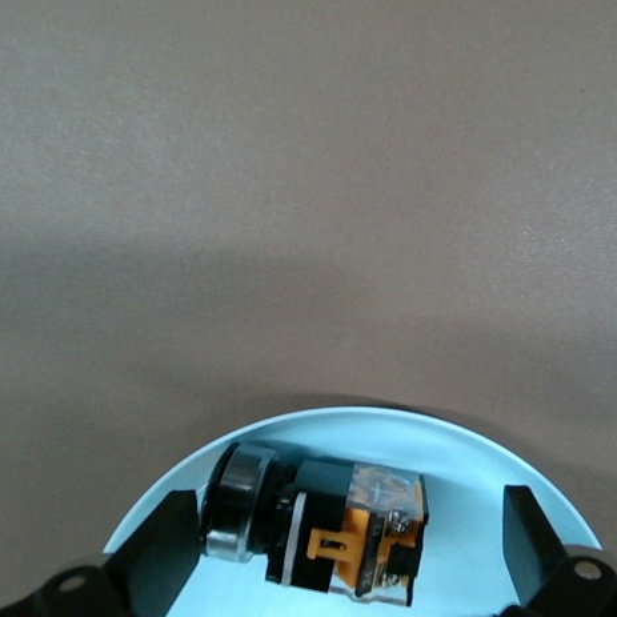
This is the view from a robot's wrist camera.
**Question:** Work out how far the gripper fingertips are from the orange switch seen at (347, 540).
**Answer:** 1.5 centimetres

